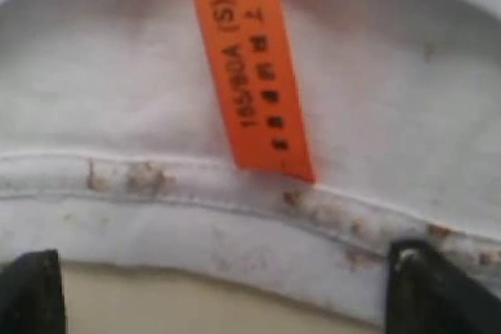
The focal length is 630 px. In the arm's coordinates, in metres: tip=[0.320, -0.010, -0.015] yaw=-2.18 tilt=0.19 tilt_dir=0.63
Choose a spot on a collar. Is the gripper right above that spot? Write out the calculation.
Collar: at (192, 219)
Going straight down, the gripper lands at: (232, 272)
Error right in the picture ≈ -0.008 m
Error up in the picture ≈ 0.011 m
Picture right, in the arm's axes = (cos(yaw), sin(yaw)) = (cos(-2.18), sin(-2.18)) = (-0.572, -0.820)
Picture up, in the arm's axes = (-sin(yaw), cos(yaw)) = (0.820, -0.572)
Move = error right × picture right + error up × picture up = -0.008 × (-0.572, -0.820) + 0.011 × (0.820, -0.572) = (0.014, 0.000) m
New position = tip + move = (0.320, -0.010) + (0.014, 0.000) = (0.334, -0.010) m
Distance to move = √(0.014² + 0.000²) = 0.014 m
Lined up (within 0.02 m)? 0.014 < 0.02, so yes
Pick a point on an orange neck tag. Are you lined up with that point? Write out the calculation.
Orange neck tag: at (250, 38)
Going straight down, the gripper lands at: (232, 272)
Error right in the picture ≈ 0.004 m
Error up in the picture ≈ 0.049 m
Picture right, in the arm's axes = (cos(yaw), sin(yaw)) = (cos(-2.18), sin(-2.18)) = (-0.572, -0.820)
Picture up, in the arm's axes = (-sin(yaw), cos(yaw)) = (0.820, -0.572)
Move = error right × picture right + error up × picture up = 0.004 × (-0.572, -0.820) + 0.049 × (0.820, -0.572) = (0.038, -0.031) m
New position = tip + move = (0.320, -0.010) + (0.038, -0.031) = (0.358, -0.041) m
Distance to move = √(0.038² + (-0.031)²) = 0.049 m
Lined up (within 0.02 m)? 0.049 ≥ 0.02, so no
